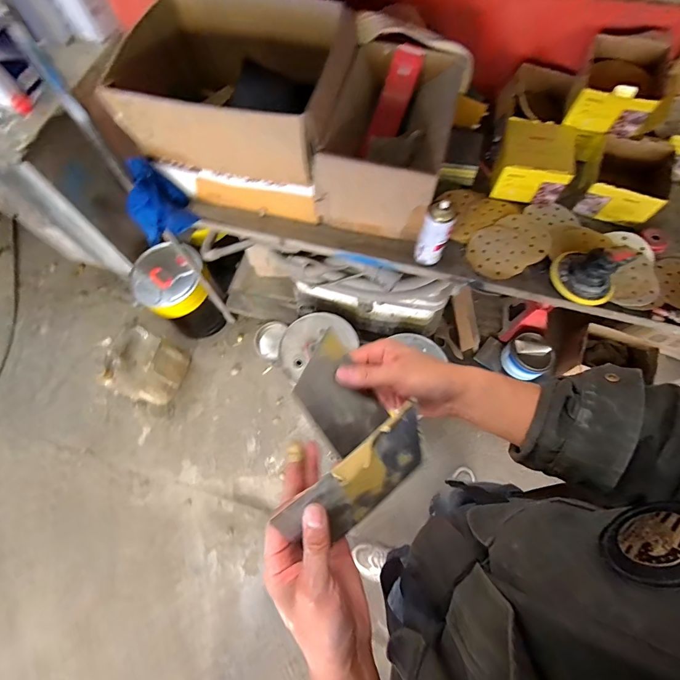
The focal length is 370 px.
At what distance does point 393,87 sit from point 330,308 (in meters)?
0.68

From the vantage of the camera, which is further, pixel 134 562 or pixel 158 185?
pixel 134 562

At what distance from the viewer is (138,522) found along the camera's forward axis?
139.2 cm

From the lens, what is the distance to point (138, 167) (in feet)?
2.76

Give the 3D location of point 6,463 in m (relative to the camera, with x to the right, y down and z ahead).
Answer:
(-1.345, 0.498, 1.476)

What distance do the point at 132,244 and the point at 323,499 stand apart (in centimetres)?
136.7

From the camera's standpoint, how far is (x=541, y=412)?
1.142ft

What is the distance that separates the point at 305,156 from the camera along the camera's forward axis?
741 millimetres

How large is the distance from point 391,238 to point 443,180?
0.648ft

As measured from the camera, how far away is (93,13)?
96.4cm

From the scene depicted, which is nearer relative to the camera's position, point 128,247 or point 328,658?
point 328,658

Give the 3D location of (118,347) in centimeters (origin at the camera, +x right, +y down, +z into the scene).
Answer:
(-75.4, 2.6, 124.6)

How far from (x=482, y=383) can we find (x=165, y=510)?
1.46 meters

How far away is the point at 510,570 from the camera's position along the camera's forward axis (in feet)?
0.94

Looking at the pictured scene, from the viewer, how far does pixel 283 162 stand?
769mm

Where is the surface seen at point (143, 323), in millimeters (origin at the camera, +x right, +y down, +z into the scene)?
(-844, -70, 1576)

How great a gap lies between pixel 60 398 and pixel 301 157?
150.0cm

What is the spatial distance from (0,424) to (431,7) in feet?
6.90

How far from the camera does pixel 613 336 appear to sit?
117.9cm

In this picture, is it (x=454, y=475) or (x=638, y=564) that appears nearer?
(x=638, y=564)

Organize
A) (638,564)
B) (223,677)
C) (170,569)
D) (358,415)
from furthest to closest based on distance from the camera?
(170,569) → (223,677) → (358,415) → (638,564)

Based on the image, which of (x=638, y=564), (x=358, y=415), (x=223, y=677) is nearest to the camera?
(x=638, y=564)

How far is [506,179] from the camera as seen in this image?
0.89 metres
